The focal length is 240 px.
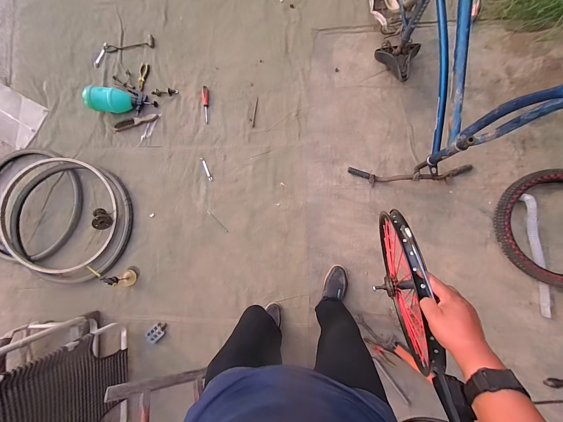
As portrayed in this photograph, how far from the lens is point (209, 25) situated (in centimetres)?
127.9

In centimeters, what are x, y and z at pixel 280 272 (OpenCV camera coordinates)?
(-0.4, 30.0, 118.9)

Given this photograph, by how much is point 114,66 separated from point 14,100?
62.7 cm

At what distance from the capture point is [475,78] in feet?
3.89

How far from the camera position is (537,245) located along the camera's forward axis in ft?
3.48

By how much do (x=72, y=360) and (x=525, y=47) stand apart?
2398 mm

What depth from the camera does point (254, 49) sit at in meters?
1.28

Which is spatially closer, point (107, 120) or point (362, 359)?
point (362, 359)

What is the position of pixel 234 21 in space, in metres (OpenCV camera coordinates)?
(-0.247, -0.997, 1.273)

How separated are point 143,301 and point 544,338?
181.4 cm

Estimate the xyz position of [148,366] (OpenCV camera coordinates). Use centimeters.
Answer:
(-62.9, 73.9, 114.8)

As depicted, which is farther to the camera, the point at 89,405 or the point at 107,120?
the point at 107,120

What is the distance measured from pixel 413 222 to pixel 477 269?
33.2 centimetres

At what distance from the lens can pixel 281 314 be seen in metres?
1.15

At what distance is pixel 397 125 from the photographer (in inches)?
47.13

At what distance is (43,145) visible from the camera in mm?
1337

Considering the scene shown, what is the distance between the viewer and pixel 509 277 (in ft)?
3.47

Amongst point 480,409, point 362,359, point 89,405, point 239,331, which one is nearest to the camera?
point 480,409

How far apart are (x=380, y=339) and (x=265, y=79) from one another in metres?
1.39

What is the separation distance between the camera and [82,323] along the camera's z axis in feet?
3.80

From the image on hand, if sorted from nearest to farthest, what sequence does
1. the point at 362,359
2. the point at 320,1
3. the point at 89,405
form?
the point at 362,359
the point at 89,405
the point at 320,1

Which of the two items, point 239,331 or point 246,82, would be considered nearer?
point 239,331

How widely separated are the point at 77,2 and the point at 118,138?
30.17 inches
